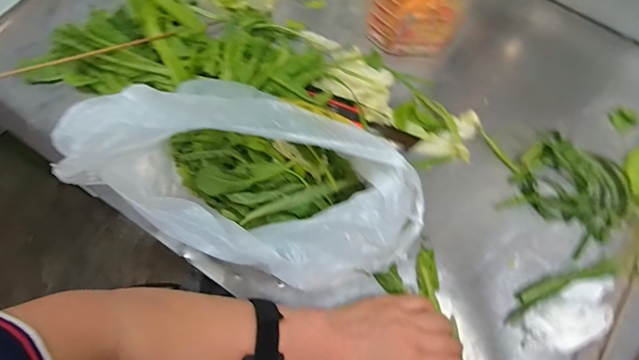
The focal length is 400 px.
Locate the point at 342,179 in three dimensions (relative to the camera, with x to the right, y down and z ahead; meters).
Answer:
(0.025, 0.000, 0.451)

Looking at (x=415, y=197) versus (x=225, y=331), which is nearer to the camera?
(x=225, y=331)

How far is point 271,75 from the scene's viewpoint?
0.489m

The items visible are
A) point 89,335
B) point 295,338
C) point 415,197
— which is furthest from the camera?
point 415,197

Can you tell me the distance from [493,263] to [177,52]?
46.4 cm

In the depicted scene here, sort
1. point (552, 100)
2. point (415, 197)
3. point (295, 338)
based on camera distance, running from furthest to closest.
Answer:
1. point (552, 100)
2. point (415, 197)
3. point (295, 338)

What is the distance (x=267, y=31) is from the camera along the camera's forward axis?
552 millimetres

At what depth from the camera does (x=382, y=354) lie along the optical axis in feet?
1.214

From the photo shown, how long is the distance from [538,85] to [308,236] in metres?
0.926

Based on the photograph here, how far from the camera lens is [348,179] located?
451 millimetres

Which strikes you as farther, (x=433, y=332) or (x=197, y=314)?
(x=433, y=332)

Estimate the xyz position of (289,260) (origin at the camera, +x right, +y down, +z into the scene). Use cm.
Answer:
(-2.8, 7.5, 37.0)

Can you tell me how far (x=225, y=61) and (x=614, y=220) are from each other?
511mm

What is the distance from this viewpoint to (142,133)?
0.300m

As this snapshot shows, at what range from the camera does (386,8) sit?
1.749 ft

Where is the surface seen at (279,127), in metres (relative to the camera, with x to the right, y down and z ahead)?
(-0.034, -0.044, 0.337)

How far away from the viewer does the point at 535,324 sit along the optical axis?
16.78 inches

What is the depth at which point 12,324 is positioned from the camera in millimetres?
235

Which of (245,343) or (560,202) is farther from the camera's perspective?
(560,202)

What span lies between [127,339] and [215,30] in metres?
0.409

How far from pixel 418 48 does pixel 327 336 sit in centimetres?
38.4

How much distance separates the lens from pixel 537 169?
502 millimetres

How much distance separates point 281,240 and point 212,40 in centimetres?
29.4
